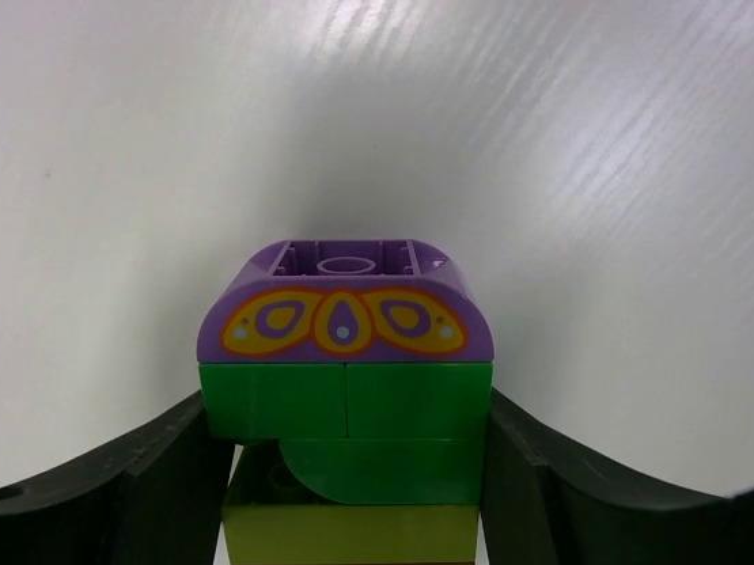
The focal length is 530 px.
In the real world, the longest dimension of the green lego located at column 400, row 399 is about 3 centimeters.
